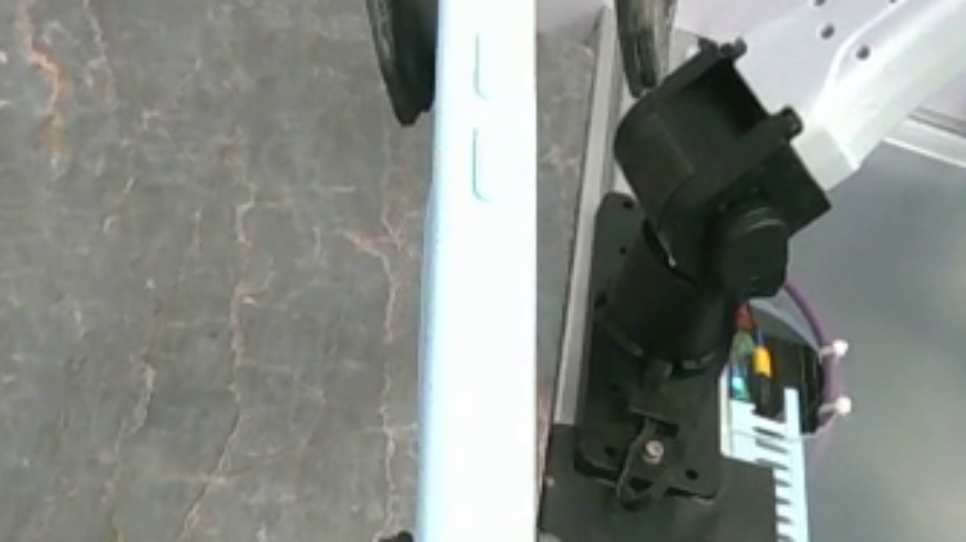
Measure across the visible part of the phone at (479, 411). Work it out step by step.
Physical span ≈ 1.2 cm
Endpoints: (419, 411), (534, 412)
Apparent span = sqrt((534 - 419)^2 + (412 - 411)^2) = 115 px
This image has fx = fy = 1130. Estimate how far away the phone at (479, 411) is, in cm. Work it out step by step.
Depth = focal length * physical span / apparent span = 1130 * 1.2 / 115 = 11.8 cm
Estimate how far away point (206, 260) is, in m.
0.540
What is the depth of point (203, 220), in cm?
55.4
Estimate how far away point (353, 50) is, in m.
0.675
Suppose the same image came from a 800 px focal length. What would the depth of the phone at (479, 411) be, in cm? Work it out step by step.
Depth = focal length * physical span / apparent span = 800 * 1.2 / 115 = 8.3 cm
